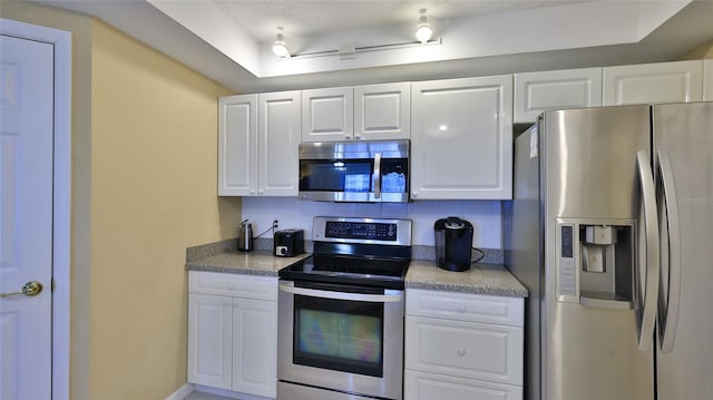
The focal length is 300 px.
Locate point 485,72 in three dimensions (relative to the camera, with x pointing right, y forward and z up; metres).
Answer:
(0.90, 2.08, 0.89)

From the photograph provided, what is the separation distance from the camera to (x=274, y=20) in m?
1.94

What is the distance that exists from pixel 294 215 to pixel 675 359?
2.34 metres

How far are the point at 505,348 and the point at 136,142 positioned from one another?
2.33 meters

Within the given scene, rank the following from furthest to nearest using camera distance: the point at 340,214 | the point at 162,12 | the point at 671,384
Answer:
the point at 340,214 > the point at 162,12 > the point at 671,384

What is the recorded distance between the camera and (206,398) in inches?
80.0

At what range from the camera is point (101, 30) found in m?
1.50

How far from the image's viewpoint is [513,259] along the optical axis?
191cm

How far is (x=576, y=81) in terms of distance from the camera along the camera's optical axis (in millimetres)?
1780

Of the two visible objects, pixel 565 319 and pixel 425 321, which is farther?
pixel 425 321

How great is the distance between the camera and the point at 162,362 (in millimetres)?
1874

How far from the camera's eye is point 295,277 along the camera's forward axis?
1.88 metres

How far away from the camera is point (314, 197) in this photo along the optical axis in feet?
7.12

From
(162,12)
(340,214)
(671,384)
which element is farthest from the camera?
(340,214)

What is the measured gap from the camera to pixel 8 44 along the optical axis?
53.2 inches

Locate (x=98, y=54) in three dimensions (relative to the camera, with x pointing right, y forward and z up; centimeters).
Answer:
(-129, 149, 73)

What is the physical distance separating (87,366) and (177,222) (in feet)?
2.83

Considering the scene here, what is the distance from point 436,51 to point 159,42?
1657mm

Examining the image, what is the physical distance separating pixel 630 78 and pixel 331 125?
5.96 ft

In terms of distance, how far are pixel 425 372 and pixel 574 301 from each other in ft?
2.85

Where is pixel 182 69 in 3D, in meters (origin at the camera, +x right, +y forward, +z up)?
(-1.18, 2.02, 0.88)

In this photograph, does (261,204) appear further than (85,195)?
Yes

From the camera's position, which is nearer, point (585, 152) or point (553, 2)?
point (585, 152)
